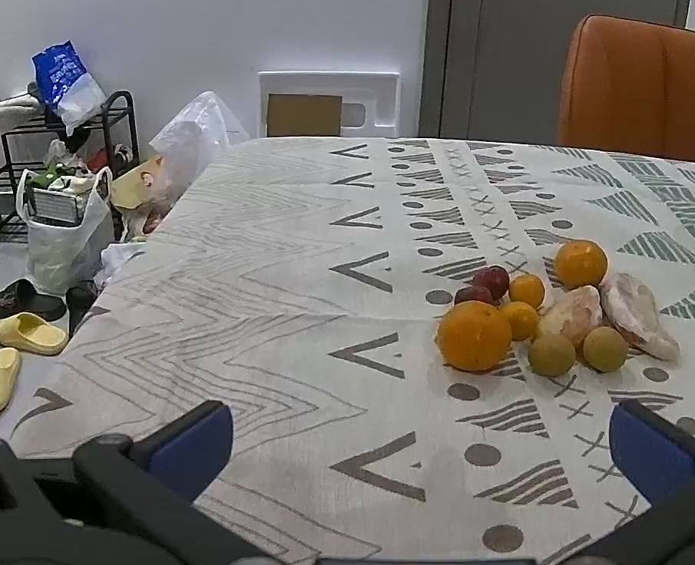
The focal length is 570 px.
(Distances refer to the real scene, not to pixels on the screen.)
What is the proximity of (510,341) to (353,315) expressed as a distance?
0.10 meters

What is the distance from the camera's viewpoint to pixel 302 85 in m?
1.73

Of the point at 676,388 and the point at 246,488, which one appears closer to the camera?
the point at 246,488

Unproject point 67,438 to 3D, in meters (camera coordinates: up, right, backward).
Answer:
(-0.080, -0.148, -0.265)

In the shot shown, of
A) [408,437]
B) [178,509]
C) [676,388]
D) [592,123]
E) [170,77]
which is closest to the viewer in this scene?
[178,509]

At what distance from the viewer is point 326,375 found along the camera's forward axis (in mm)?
314

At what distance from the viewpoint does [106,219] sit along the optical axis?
1.65 meters

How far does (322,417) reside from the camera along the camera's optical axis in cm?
28.5

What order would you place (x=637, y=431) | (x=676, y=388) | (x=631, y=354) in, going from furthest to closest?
(x=631, y=354)
(x=676, y=388)
(x=637, y=431)

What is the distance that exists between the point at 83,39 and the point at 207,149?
663 millimetres

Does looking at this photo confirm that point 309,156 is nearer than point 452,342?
No

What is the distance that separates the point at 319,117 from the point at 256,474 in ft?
5.37

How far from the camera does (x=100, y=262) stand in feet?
5.49

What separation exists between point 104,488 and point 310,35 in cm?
179.0

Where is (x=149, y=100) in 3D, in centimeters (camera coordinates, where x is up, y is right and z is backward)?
(60.9, -69.2, -180.8)

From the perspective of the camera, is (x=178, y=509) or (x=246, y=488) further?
(x=246, y=488)

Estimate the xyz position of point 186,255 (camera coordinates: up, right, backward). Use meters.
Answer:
(0.020, -0.122, -0.421)

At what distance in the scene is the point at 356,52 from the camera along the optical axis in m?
1.70

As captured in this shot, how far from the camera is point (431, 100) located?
5.798 ft

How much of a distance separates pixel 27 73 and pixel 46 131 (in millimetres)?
254

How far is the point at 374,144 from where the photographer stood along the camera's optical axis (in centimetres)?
62.7

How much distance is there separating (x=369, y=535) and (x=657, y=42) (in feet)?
3.11

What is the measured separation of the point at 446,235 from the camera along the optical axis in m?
0.44
